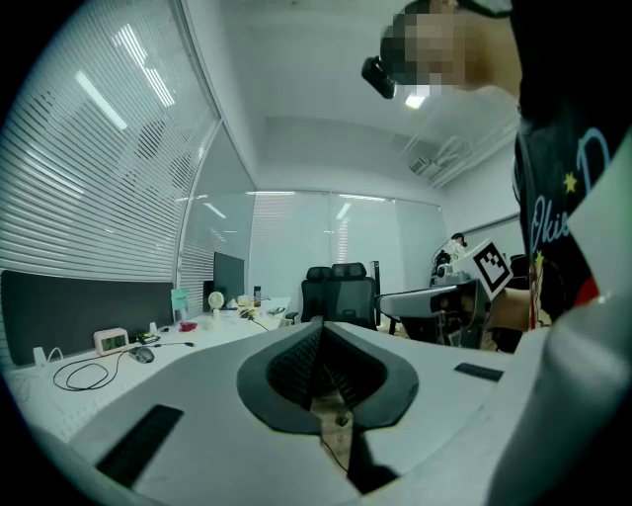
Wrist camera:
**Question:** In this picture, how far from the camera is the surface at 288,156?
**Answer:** It's 92.5 inches away.

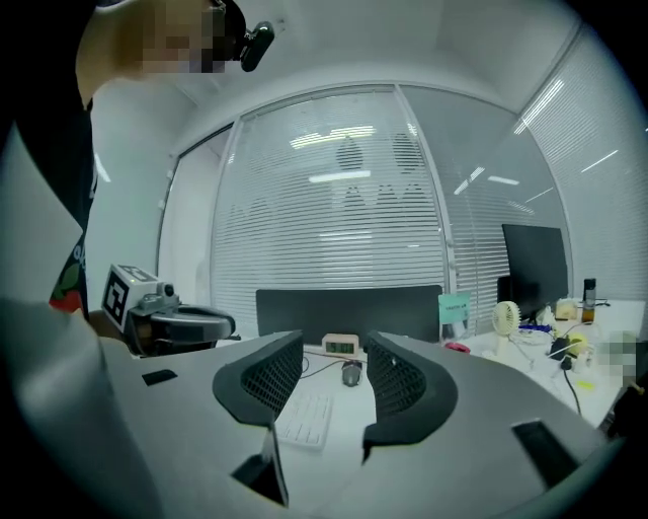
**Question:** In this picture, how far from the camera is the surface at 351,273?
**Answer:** It's 26.2 inches away.

